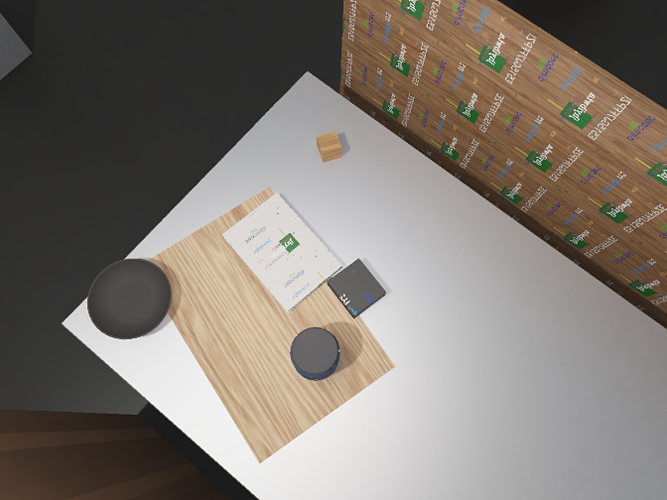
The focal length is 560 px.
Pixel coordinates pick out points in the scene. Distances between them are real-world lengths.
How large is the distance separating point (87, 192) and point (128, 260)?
1162 millimetres

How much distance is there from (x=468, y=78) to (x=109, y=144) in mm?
1507

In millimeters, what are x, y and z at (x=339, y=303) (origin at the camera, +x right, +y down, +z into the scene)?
(12, 99, 1033)

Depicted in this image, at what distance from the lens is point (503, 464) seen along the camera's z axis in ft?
3.13

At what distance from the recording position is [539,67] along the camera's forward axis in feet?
3.02

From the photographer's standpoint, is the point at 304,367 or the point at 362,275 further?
the point at 362,275

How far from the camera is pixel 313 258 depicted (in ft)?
3.41

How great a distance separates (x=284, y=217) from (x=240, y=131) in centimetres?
115.8

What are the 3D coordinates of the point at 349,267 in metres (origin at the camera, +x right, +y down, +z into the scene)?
(0.030, 0.032, 1.024)

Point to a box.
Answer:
(356,288)

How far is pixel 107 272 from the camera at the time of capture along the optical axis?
3.351 feet

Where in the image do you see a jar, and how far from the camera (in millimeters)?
(315, 353), 907 millimeters

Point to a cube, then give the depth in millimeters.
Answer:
(329, 146), 1085 millimeters

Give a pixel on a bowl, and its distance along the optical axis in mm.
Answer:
[129, 299], 1027 mm

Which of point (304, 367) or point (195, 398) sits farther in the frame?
point (195, 398)

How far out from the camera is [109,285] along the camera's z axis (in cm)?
102.8

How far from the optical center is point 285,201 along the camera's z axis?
3.584 ft

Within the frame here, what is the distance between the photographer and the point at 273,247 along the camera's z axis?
1045mm

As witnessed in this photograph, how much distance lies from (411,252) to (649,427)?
0.52 m

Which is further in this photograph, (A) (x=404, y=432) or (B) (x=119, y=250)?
(B) (x=119, y=250)

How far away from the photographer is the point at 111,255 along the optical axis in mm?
1971
